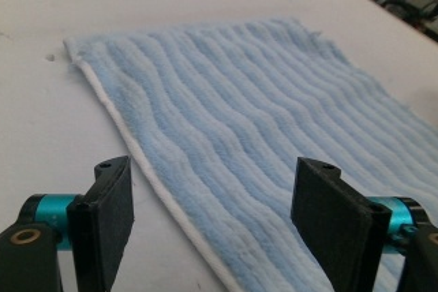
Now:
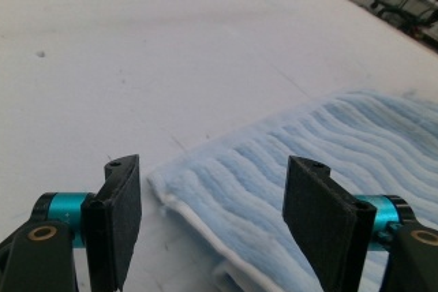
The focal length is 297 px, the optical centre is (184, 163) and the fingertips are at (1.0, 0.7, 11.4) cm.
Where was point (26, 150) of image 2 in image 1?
[38, 172]
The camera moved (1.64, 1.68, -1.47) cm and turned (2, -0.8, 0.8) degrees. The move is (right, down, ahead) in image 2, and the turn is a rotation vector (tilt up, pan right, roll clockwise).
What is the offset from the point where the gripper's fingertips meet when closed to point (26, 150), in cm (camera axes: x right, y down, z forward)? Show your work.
Same point in image 1: (38, 172)
Lens distortion: small
Without the rotation = (38, 172) rotated by (-2, 0.8, -0.8) degrees = (43, 184)
Disparity in y = 184 − 150 = 34 px
Pixels from centre = 184 − 163 = 21 px
Depth = (focal length × move down − pixels from centre × move ahead) / disparity = (297 × 1.68 − 21 × (-1.47)) / 34 = (498.96 − (-30.87)) / 34 = 529.83 / 34 = 15.6 cm
Right of the camera = (x − centre x) × depth / focal length = (26 − 184) × 15.6 / 297 = -8.3 cm
Down from the camera = (y − centre y) × depth / focal length = (150 − 163) × 15.6 / 297 = -0.7 cm
From the fingertips = (right, down, depth) − fingertips = (-8.3, -0.7, 15.6) − (1.0, 0.7, 11.4) = (-9.3, -1.4, 4.2) cm
Between the fingers? no
